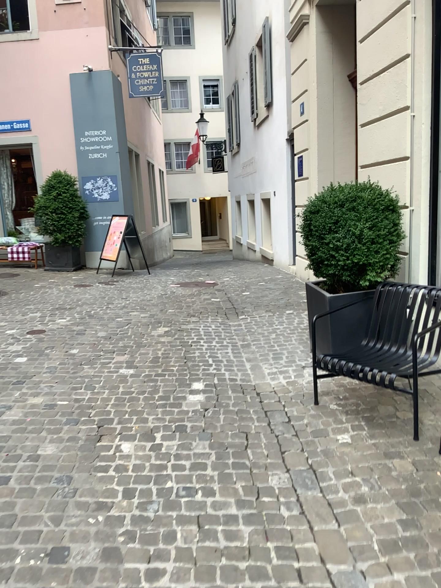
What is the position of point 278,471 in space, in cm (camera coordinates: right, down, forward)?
(30, 96, 255)

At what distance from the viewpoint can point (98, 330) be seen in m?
4.87

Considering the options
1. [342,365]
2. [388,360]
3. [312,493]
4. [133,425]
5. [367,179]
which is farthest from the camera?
[367,179]

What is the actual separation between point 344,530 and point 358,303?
6.11 feet

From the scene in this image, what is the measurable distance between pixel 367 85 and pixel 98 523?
405 centimetres

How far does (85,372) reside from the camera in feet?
12.5

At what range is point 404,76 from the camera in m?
3.76

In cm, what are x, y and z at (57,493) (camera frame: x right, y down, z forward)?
(-77, 98, 233)

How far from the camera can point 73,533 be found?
2062 mm

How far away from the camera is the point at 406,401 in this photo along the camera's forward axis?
10.5 ft

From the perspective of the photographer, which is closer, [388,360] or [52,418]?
[52,418]

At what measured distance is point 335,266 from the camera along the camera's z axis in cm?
363

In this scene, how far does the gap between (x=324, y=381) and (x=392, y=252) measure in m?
1.10

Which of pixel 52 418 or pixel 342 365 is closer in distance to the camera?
pixel 52 418

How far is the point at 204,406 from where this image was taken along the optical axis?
328cm

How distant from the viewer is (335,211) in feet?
11.6

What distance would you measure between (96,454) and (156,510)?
1.94 ft

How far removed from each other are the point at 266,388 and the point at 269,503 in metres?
1.31

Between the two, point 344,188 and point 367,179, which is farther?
point 367,179

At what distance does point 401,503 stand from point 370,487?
17cm

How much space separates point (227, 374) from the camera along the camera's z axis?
3820 mm

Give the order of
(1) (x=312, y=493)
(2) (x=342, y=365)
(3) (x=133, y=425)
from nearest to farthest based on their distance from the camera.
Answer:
(1) (x=312, y=493), (3) (x=133, y=425), (2) (x=342, y=365)

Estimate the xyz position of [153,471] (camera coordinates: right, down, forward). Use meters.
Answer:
(-0.34, 0.95, 2.54)
